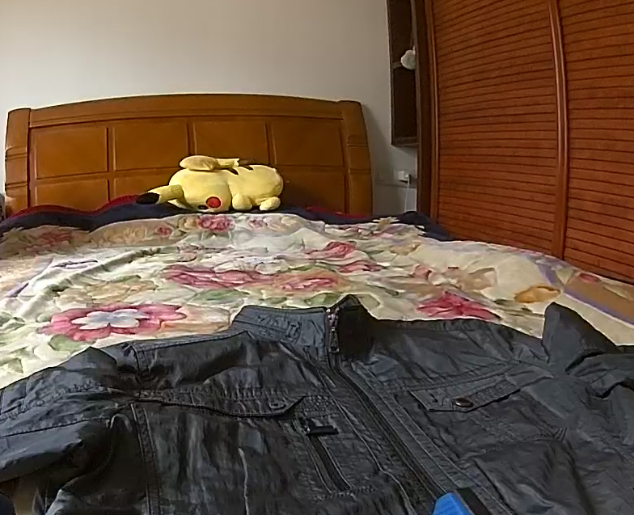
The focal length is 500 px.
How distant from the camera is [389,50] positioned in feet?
6.839

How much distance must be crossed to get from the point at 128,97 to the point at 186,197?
527mm

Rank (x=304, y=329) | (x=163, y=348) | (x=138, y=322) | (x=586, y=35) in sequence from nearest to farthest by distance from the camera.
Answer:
(x=163, y=348) < (x=304, y=329) < (x=138, y=322) < (x=586, y=35)

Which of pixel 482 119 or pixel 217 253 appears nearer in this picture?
pixel 217 253

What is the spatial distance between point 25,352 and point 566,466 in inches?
22.00

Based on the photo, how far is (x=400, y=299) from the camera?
2.640 ft

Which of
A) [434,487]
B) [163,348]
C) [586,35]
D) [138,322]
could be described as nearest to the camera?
[434,487]

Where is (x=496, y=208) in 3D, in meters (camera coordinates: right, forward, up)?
(0.533, 1.419, 0.160)

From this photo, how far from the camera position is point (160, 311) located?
69.1 cm

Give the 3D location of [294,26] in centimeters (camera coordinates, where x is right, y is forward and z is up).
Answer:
(-5.3, 195.1, 97.4)

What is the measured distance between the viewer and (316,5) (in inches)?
77.35

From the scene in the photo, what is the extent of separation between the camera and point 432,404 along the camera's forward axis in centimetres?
42.6

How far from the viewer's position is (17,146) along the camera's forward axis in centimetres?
160.8

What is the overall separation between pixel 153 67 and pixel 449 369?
1737 mm

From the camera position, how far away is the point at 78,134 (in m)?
1.676

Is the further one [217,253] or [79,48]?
[79,48]

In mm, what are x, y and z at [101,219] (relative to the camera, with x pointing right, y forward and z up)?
(-669, 1484, 138)

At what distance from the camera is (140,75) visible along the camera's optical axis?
1.793m

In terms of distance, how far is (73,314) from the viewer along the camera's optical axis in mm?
664

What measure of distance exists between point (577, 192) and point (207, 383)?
40.51 inches

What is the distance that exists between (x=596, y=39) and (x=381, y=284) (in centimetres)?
80.4

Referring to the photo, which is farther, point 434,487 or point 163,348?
point 163,348

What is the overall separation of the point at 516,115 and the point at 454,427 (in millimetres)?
1157
